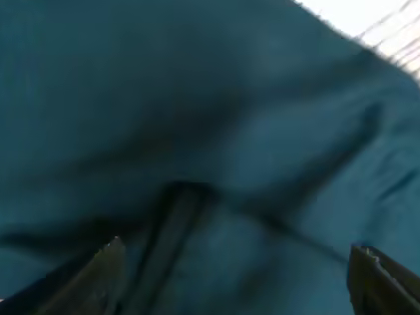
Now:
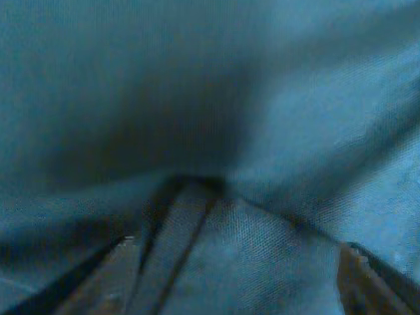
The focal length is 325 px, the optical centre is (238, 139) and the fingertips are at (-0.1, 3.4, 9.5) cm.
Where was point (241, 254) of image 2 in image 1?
[224, 246]
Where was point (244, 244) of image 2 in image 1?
[227, 238]
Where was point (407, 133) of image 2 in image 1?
[354, 152]
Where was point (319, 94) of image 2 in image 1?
[288, 121]
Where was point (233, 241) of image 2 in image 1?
[218, 236]
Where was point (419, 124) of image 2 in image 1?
[363, 145]
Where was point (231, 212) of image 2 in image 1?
[217, 213]
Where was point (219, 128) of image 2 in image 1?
[211, 145]
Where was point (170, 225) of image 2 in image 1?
[167, 222]
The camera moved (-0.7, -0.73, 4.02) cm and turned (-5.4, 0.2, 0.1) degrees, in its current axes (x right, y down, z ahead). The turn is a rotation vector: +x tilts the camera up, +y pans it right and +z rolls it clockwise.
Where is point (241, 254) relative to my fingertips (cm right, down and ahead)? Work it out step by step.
Same point in image 1: (224, 246)
Lens distortion: small
With the camera's turn undone = (224, 246) rotated by (5.4, -0.2, -0.1) degrees = (223, 213)
Parallax in y = 213 - 254 = -41 px
Pixels from centre = 213 - 139 = 74 px
Depth = (focal length × move down - pixels from centre × move ahead) / parallax = (325 × (-0.73) - 74 × 4.02) / (-41) = (-237.25 - 297.48) / (-41) = -534.73 / (-41) = 13.0 cm
Right of the camera = (x - centre x) × depth / focal length = (241 - 238) × 13.0 / 325 = 0.1 cm
Down from the camera = (y - centre y) × depth / focal length = (254 - 139) × 13.0 / 325 = 4.6 cm
Offset = (right, down, depth) - fingertips = (0.1, 4.6, 13.0) - (-0.1, 3.4, 9.5) = (0.2, 1.2, 3.5) cm
Between the fingers? no
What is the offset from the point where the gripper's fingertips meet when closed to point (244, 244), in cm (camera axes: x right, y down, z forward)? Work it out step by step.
Same point in image 1: (227, 238)
Lens distortion: small
With the camera's turn undone = (227, 238) rotated by (5.4, -0.2, -0.1) degrees = (226, 205)
Parallax in y = 205 - 244 = -39 px
Pixels from centre = 205 - 139 = 66 px
Depth = (focal length × move down - pixels from centre × move ahead) / parallax = (325 × (-0.73) - 66 × 4.02) / (-39) = (-237.25 - 265.32) / (-39) = -502.57 / (-39) = 12.9 cm
Right of the camera = (x - centre x) × depth / focal length = (244 - 238) × 12.9 / 325 = 0.2 cm
Down from the camera = (y - centre y) × depth / focal length = (244 - 139) × 12.9 / 325 = 4.2 cm
Offset = (right, down, depth) - fingertips = (0.2, 4.2, 12.9) - (-0.1, 3.4, 9.5) = (0.3, 0.8, 3.4) cm
Between the fingers? no
